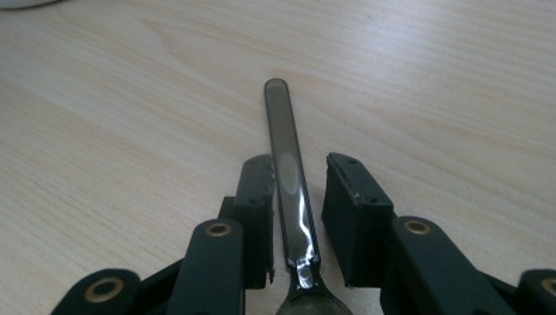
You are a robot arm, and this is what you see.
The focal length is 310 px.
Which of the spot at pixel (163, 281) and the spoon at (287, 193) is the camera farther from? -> Of the spot at pixel (163, 281) and the spoon at (287, 193), the camera is farther from the spoon at (287, 193).
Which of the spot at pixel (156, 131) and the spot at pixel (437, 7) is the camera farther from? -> Of the spot at pixel (156, 131) and the spot at pixel (437, 7), the camera is farther from the spot at pixel (437, 7).
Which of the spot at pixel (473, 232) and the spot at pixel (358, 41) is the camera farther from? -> Of the spot at pixel (473, 232) and the spot at pixel (358, 41), the camera is farther from the spot at pixel (358, 41).
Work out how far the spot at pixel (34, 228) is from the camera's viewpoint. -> The depth of the spot at pixel (34, 228) is 11.1 cm.
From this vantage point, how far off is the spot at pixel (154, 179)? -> The depth of the spot at pixel (154, 179) is 12.3 cm.
